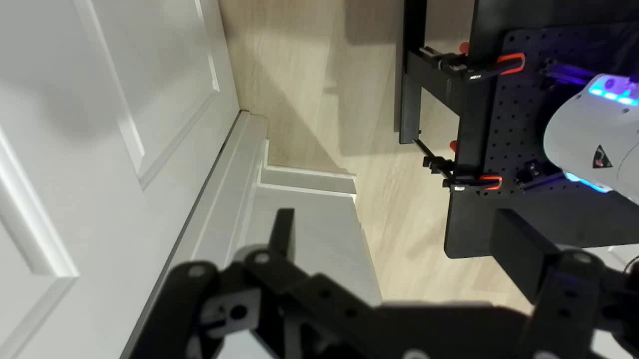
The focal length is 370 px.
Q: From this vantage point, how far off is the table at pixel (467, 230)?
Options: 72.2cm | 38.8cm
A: 72.2cm
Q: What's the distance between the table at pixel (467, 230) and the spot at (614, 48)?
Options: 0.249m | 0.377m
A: 0.377m
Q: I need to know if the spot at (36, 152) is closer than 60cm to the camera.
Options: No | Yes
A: Yes
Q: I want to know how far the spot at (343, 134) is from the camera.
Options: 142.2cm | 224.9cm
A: 142.2cm
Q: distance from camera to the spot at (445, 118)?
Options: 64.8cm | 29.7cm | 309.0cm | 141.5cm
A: 141.5cm
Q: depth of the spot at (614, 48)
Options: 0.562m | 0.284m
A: 0.562m
